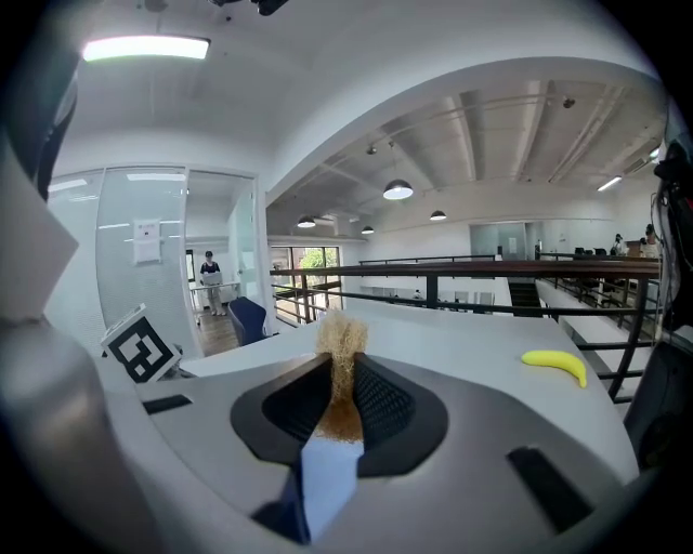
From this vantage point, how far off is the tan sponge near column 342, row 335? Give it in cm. 11.1
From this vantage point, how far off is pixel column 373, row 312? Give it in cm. 87.0
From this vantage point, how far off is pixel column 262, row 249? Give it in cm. 229.3
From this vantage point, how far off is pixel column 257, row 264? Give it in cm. 227.8
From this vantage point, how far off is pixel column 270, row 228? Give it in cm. 526.6
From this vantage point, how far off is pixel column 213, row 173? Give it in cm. 170.1
